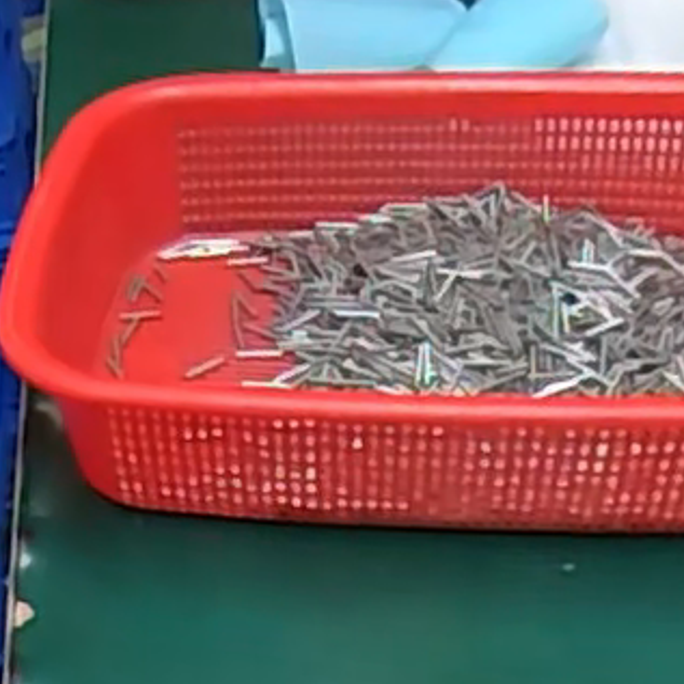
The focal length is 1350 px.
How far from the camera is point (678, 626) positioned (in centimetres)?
42.7

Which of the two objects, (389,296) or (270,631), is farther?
(389,296)

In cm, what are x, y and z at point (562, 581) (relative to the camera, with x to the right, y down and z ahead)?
(7.0, 7.7, 44.4)

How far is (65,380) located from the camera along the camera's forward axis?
407mm

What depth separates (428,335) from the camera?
50.6 centimetres

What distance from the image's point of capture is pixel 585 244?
552 millimetres

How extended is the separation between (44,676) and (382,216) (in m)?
0.255

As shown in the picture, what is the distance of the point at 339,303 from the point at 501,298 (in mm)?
62

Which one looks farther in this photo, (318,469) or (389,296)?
(389,296)

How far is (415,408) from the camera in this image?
402mm

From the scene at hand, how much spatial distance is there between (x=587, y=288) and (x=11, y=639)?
25.2cm

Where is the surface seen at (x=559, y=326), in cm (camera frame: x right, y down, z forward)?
(7.9, -0.5, 51.0)

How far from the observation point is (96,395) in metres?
0.407

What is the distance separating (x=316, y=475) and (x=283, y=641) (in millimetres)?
54

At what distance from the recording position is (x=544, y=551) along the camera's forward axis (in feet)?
1.495

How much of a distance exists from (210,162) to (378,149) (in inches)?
2.79

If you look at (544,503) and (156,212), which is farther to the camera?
(156,212)

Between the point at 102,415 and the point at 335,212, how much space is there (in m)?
0.195

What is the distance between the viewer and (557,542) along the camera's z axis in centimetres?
45.7

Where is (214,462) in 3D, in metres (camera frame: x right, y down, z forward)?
(-0.041, 0.039, 0.437)

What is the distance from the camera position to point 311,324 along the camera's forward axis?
0.528 m
